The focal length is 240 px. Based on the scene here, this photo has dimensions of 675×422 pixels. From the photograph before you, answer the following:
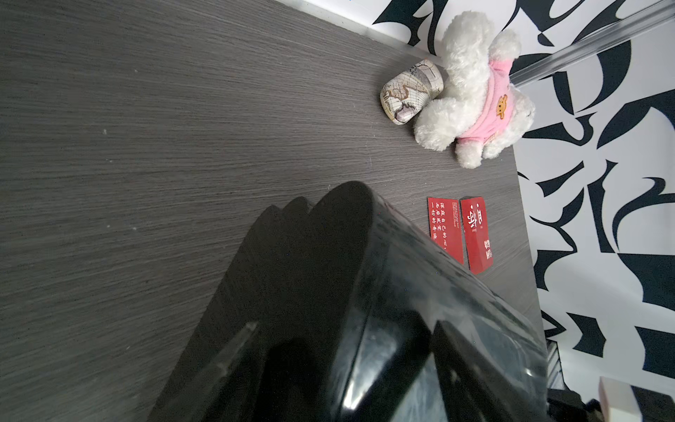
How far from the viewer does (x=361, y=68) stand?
355 millimetres

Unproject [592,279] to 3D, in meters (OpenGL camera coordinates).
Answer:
(0.661, -0.191, -0.627)

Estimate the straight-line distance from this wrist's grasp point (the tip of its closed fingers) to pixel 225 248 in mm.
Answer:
168

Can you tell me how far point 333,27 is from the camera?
0.334 meters

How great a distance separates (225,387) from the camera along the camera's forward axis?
0.227ft

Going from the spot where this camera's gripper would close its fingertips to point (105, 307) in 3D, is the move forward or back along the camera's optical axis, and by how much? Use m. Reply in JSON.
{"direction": "forward", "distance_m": 0.076}

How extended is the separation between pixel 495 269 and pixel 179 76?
0.634m

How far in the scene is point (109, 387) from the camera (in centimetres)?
16.7

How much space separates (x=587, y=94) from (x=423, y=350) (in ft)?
2.772

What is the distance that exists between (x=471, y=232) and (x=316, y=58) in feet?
1.379

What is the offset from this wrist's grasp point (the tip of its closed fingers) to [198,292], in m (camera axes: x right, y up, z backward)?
(-0.126, -0.022, -0.109)

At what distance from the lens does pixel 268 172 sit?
0.834ft

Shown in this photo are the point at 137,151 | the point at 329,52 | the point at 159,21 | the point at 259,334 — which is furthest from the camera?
the point at 329,52

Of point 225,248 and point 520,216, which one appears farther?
point 520,216

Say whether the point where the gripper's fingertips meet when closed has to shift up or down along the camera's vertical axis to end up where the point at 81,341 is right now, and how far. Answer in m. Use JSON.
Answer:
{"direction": "down", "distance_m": 0.039}

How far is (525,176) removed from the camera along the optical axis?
71.7cm

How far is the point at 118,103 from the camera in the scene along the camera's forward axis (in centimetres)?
19.0

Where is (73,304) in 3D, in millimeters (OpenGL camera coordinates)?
(-187, -66, -162)

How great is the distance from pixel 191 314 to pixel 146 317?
1.16 inches

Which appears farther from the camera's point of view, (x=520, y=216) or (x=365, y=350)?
(x=520, y=216)

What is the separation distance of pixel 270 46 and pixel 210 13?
0.205ft

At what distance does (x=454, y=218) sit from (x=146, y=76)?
477mm

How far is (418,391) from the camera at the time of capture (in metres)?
0.077

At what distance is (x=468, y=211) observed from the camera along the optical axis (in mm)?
489

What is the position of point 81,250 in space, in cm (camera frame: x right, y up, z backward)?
(-18.7, -3.2, -16.8)

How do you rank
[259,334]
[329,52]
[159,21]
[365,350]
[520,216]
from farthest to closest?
[520,216], [329,52], [159,21], [259,334], [365,350]
